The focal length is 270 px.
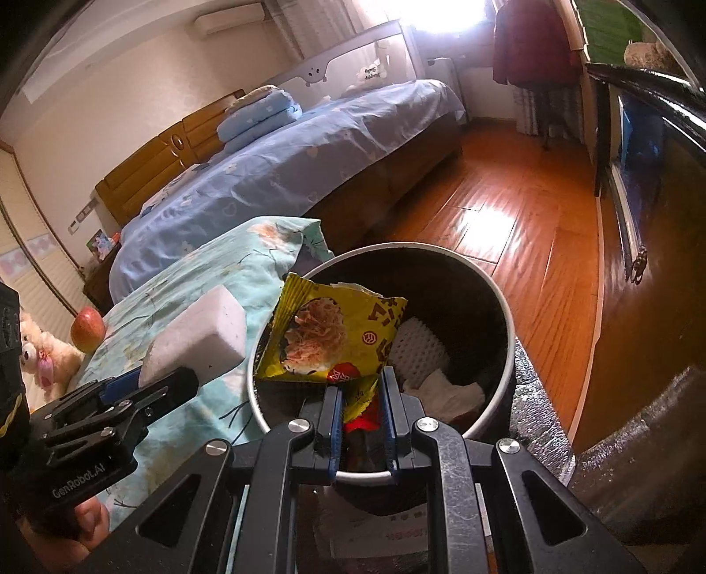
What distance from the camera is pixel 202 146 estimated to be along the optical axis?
1936 mm

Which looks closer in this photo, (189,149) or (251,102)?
(251,102)

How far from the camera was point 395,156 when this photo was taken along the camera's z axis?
983 mm

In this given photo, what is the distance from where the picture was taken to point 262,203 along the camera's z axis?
0.65 meters

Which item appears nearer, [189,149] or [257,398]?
[257,398]

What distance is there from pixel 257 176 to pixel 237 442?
0.66 meters

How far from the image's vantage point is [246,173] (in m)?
0.62

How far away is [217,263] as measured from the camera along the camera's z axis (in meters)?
0.31

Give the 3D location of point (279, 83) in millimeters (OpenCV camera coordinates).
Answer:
(-695, -1952, 1755)

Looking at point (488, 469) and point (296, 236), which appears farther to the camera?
point (296, 236)

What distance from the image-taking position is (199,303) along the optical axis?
147mm

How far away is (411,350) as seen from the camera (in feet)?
0.90

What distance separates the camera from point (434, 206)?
3.634 feet

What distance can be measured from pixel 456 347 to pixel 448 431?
205mm

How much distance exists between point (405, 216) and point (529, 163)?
0.86 metres

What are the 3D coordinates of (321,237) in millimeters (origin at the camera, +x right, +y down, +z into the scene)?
(-64, -117, 474)

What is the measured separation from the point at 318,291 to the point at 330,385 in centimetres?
3.9

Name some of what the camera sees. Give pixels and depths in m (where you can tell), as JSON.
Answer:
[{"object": "yellow snack wrapper", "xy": [336, 331], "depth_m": 0.107}, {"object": "apple", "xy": [88, 329]}, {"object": "trash bin", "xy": [508, 327], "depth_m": 0.154}]
